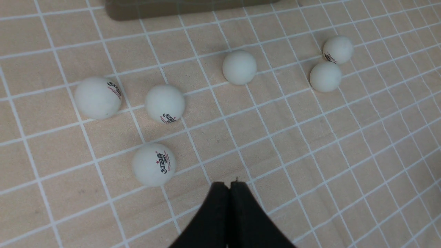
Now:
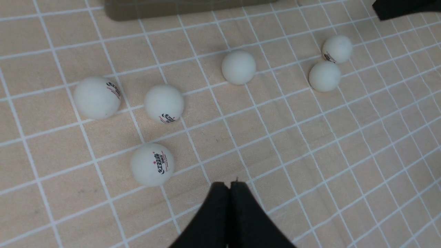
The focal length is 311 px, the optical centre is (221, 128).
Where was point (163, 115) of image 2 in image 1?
[164, 115]
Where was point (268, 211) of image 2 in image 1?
[269, 212]
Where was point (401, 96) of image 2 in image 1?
[402, 96]
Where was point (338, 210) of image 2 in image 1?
[338, 211]
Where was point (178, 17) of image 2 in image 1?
[179, 17]
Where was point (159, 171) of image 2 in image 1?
[162, 170]
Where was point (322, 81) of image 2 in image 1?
[323, 81]
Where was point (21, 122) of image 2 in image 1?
[22, 122]
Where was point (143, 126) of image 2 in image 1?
[144, 126]
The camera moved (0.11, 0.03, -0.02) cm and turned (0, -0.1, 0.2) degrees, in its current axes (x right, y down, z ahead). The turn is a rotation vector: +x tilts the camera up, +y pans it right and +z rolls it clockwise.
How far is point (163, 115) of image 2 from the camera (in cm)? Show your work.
Match in image 1: (164, 115)
Lens distortion: small
With the camera's turn undone = (164, 115) rotated by (0, 0.1, -0.2) degrees = (165, 115)
Shift in x = 165 - 163 = 2 px, too small to triangulate
Depth by eye ≈ 30.2 cm
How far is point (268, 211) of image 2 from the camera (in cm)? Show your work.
Match in image 1: (269, 212)
Lens distortion: small
With the camera's turn undone = (269, 212) rotated by (0, 0.1, -0.2) degrees = (270, 212)
Shift in x = 270 - 268 = 2 px, too small to triangulate
Depth by eye ≈ 35.1 cm
